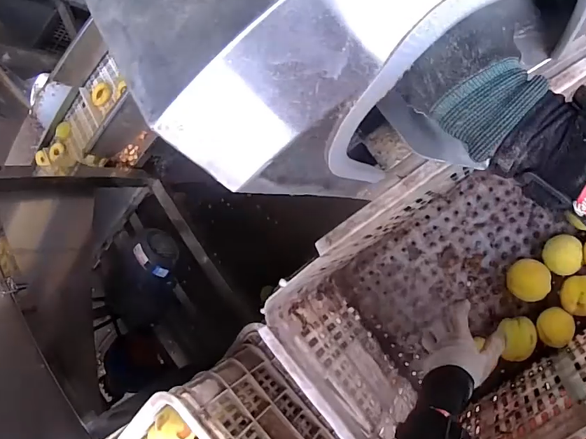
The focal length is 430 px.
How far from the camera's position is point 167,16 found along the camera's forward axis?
172 millimetres

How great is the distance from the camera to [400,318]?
0.699 m

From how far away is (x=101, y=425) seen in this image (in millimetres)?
590

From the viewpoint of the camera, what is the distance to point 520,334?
22.60 inches

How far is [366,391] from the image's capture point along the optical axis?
0.561 m

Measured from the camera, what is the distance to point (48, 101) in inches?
49.70

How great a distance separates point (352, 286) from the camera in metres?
0.736

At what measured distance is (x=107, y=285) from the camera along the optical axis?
1197mm

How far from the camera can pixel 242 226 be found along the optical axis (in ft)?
5.514
